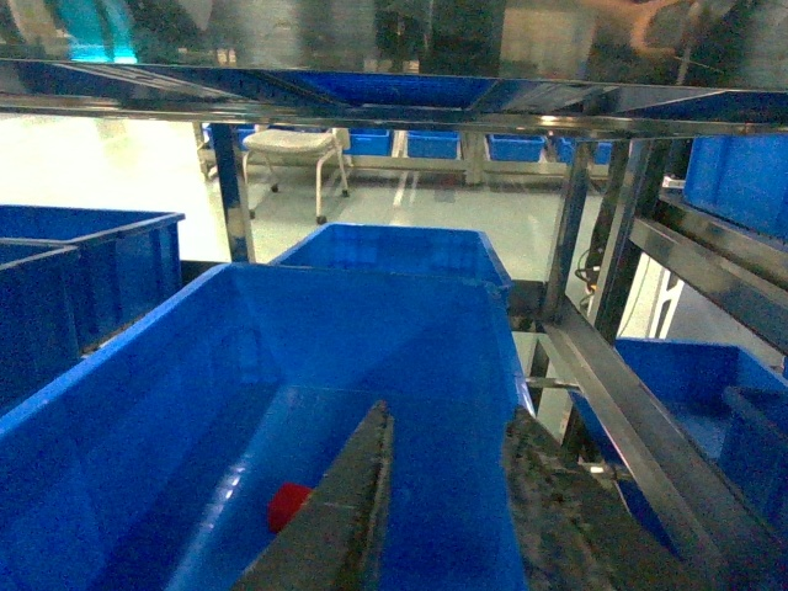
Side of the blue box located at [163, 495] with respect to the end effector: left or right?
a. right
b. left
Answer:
b
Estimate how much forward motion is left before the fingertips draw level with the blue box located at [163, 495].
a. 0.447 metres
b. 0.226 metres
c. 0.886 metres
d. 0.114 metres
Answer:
b
